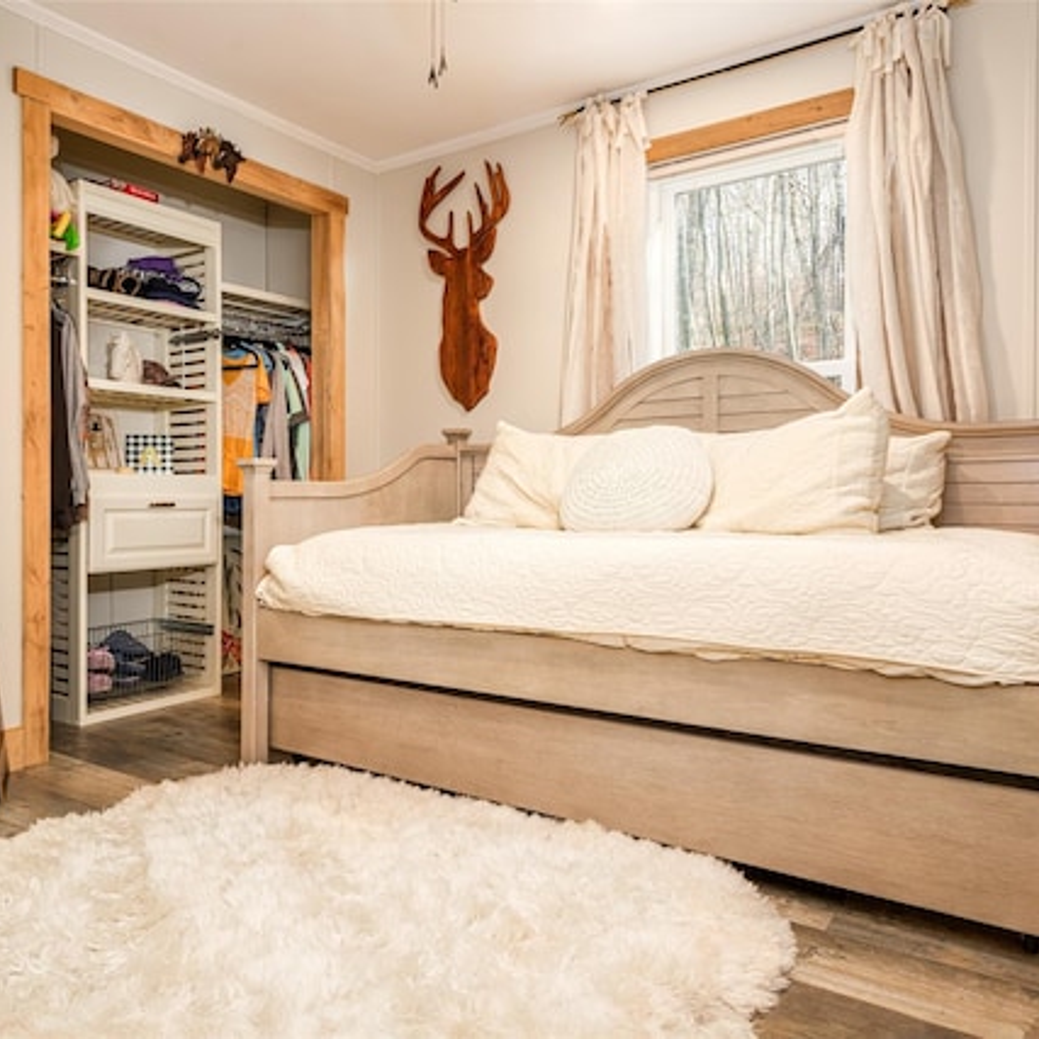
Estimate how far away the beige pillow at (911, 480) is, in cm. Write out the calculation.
Edge pixels: (920, 433), (909, 528)
Real size ~ 24.2 cm
Size in pixels = sqrt((920 - 909)**2 + (528 - 433)**2) = 96 px
Focal length ~ 850 px
Depth = focal length * real size / size in pixels = 850 * 24.2 / 96 = 214.3 cm
